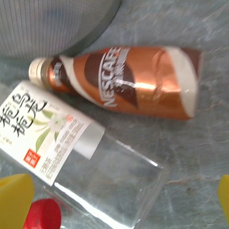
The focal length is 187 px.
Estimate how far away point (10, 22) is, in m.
0.148
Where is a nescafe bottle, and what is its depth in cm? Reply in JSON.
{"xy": [128, 81], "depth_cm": 13.8}
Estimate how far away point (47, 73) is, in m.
0.180
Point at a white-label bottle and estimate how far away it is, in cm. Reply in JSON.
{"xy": [66, 143], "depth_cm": 14.4}
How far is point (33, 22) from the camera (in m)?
0.155
